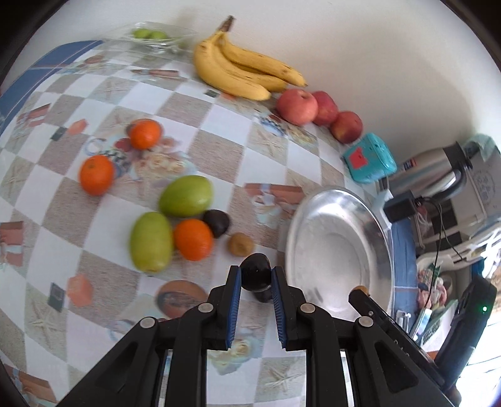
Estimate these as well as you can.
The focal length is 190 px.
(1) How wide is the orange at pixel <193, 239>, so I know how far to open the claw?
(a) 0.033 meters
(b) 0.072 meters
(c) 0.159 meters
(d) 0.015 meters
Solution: a
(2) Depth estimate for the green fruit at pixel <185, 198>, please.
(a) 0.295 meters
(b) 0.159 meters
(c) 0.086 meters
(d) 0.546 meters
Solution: b
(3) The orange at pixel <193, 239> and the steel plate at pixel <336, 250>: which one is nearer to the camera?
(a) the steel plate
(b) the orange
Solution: b
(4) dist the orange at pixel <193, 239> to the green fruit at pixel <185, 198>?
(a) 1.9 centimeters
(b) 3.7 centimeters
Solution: b
